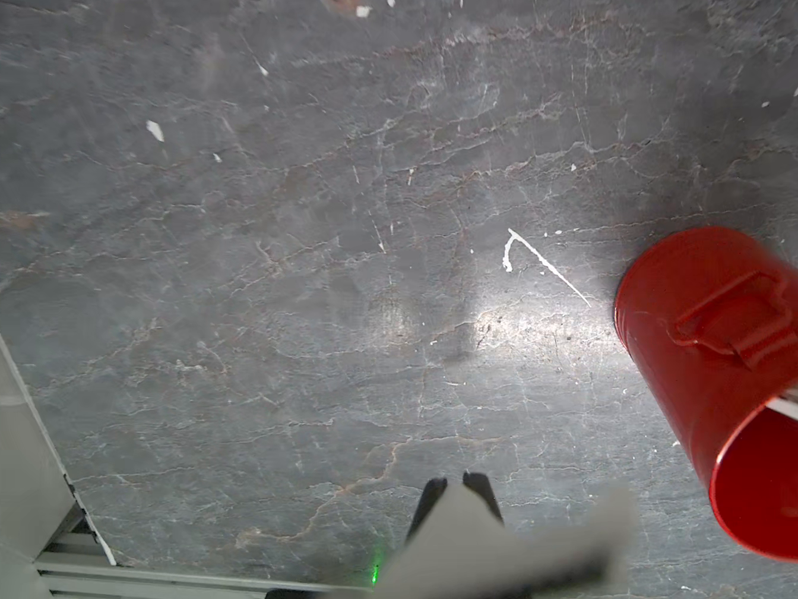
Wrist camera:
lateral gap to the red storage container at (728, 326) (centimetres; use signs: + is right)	10.6
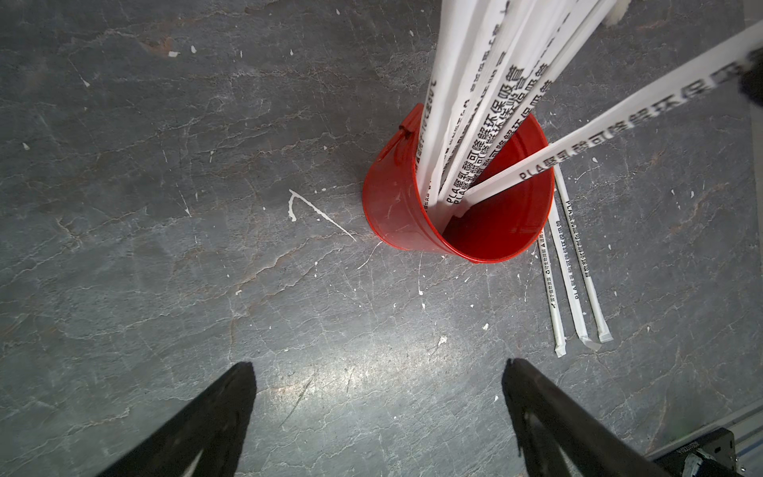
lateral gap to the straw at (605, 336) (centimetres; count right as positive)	28.0
